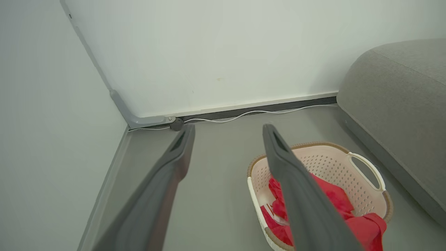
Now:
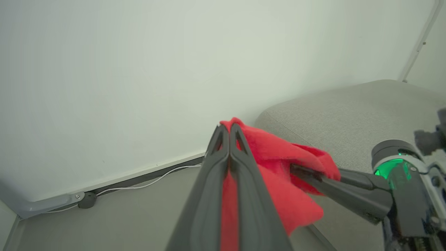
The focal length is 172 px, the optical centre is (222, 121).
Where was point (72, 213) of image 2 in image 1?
[165, 132]
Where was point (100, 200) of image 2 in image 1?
[186, 127]
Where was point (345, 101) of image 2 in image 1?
out of view
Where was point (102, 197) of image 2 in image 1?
[188, 125]
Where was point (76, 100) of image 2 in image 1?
[178, 24]
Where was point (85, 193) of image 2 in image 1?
[176, 117]
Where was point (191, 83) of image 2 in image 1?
[283, 12]
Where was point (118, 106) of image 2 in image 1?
[211, 34]
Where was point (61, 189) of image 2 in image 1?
[158, 111]
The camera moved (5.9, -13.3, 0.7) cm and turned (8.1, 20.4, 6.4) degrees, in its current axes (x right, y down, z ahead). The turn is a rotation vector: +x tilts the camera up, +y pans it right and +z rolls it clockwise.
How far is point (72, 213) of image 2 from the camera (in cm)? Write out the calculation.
Same point in image 1: (165, 132)
Lens distortion: too large to triangulate
Estimated depth: about 54.4 cm
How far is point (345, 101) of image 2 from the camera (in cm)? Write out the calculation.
Same point in image 1: out of view, so can't triangulate
Estimated depth: about 63.4 cm
